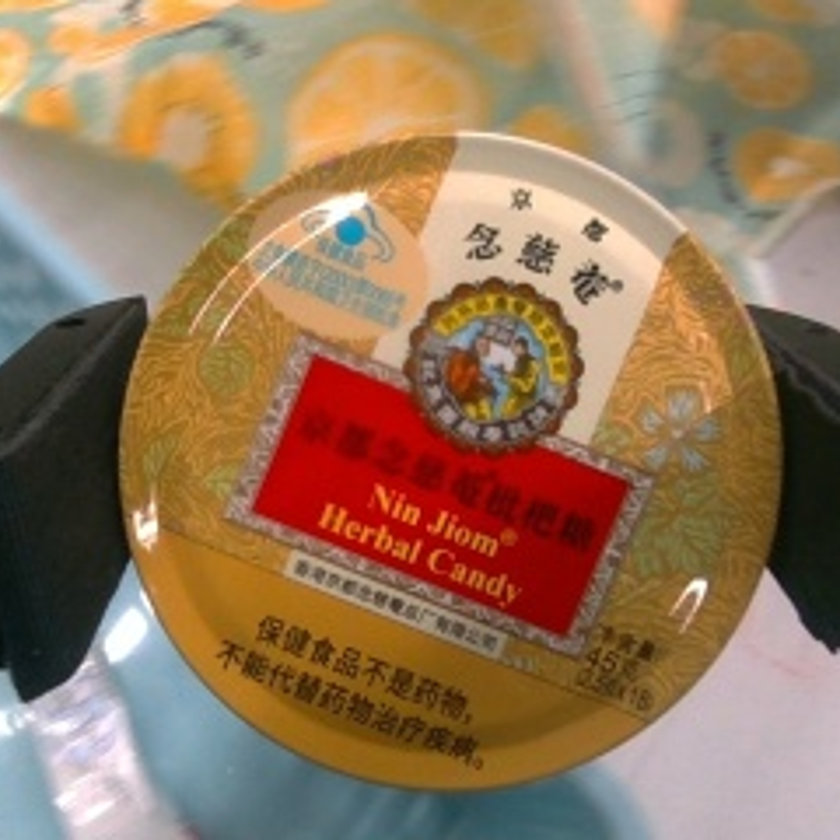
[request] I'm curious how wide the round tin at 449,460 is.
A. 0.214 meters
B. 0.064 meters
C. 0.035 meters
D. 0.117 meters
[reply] B
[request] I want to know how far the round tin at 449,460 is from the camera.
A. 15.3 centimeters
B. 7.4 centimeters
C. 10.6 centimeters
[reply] B
